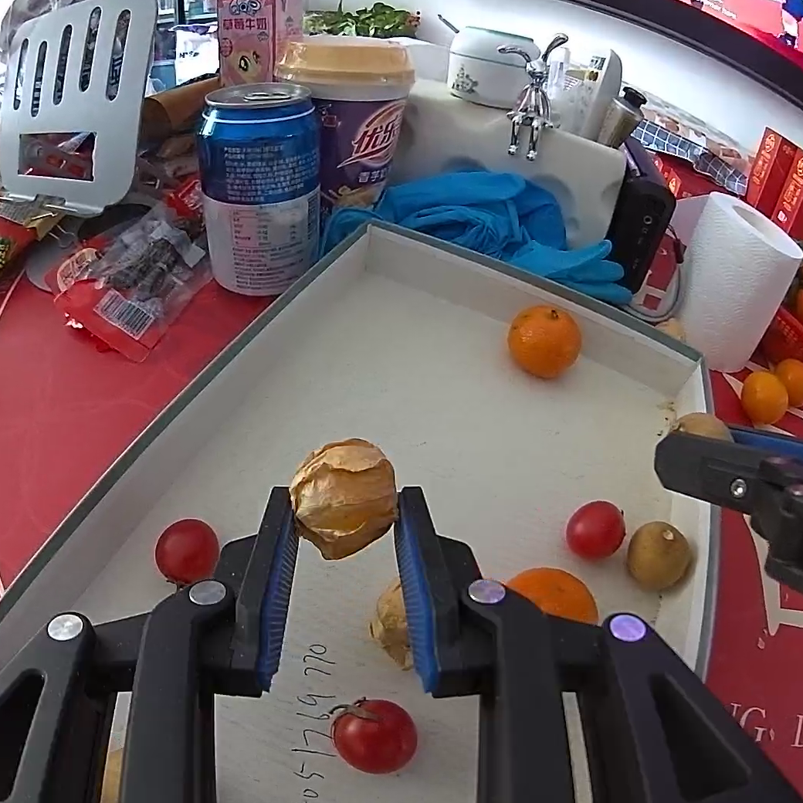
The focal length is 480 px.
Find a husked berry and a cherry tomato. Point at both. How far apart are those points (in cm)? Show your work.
Husked berry: at (345, 498), depth ~ 10.3 cm
Cherry tomato: at (374, 735), depth ~ 10.1 cm
Difference in the image plane ~ 6.9 cm
Depth difference = 10.3 - 10.1 = 0.2 cm
Straight-line distance = sqrt(difference in the image plane**2 + depth difference**2) = sqrt(6.9**2 + 0.2**2) = 6.9 cm
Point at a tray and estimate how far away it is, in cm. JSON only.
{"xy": [696, 390], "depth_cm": 19.5}
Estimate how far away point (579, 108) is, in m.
0.231
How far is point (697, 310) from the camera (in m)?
0.237
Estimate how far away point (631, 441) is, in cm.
20.1
